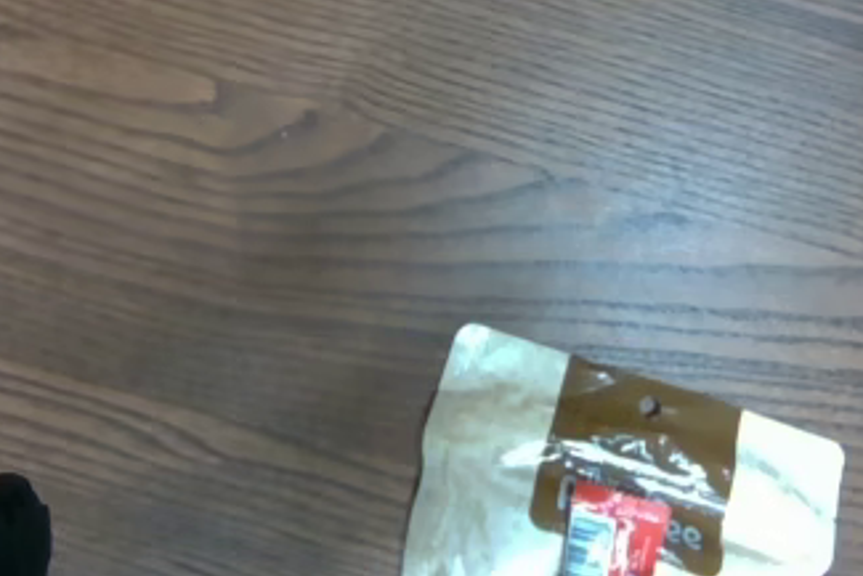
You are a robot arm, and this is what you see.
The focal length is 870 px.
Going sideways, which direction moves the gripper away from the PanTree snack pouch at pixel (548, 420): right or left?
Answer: Left
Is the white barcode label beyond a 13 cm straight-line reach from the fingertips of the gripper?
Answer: Yes
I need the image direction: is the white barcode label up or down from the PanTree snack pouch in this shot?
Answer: Down
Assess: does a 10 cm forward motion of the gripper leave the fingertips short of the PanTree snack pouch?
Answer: Yes
